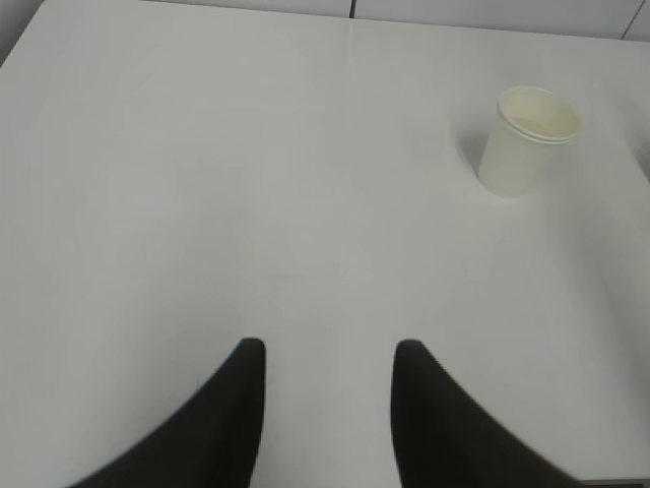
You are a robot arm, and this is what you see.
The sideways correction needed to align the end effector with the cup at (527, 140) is 0.167 metres to the right.
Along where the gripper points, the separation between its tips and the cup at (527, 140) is 0.327 metres.
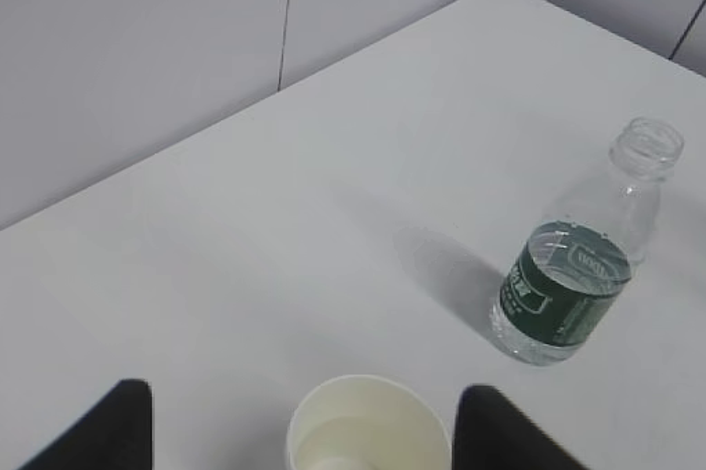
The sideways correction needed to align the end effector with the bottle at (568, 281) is 0.154 metres to the right.
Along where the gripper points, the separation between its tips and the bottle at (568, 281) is 0.263 metres.
